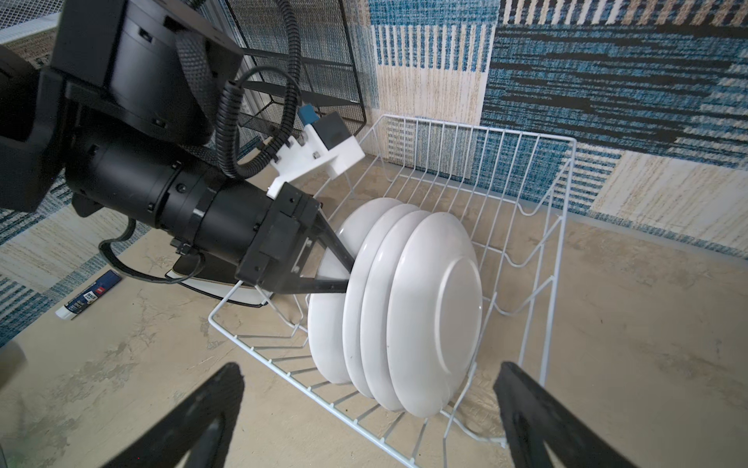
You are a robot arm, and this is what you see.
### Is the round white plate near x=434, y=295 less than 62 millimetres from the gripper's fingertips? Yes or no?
no

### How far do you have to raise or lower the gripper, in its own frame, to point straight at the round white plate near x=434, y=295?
60 millimetres down

